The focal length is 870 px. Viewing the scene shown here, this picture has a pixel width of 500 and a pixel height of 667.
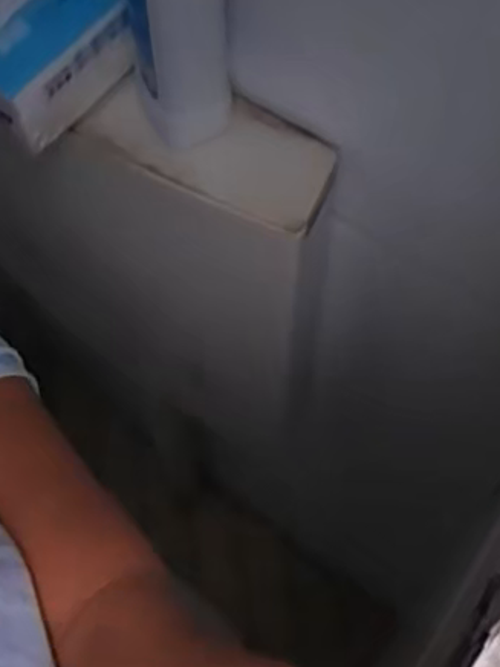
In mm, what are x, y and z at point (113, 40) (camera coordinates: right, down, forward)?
(-82, -176, 509)

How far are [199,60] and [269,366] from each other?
38.4cm

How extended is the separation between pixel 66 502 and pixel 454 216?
11.97 inches

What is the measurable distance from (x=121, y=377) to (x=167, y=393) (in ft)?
0.189

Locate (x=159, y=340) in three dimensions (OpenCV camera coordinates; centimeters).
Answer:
(-8.5, 0.5, 82.6)

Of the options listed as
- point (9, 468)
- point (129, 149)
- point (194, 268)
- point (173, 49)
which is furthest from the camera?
point (194, 268)

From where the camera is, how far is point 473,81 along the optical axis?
467 mm

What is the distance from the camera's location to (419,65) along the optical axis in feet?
1.556

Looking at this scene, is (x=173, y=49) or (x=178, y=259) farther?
(x=178, y=259)

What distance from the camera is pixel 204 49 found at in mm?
458

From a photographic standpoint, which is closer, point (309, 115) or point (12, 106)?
point (12, 106)

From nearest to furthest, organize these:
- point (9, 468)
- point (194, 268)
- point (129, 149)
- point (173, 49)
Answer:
1. point (9, 468)
2. point (173, 49)
3. point (129, 149)
4. point (194, 268)

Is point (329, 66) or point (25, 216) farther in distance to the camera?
point (25, 216)

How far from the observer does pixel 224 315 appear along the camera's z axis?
798 millimetres

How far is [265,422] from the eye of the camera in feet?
2.743

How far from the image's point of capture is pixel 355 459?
842 millimetres

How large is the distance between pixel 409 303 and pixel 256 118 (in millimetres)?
170

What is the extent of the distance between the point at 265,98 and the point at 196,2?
4.49 inches

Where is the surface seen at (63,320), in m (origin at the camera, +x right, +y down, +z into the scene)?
(-0.185, -0.015, 0.871)

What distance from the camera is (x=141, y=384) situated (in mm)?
873

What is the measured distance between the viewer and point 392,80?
19.40 inches

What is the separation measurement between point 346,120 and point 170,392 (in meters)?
0.410

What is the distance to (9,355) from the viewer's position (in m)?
0.410
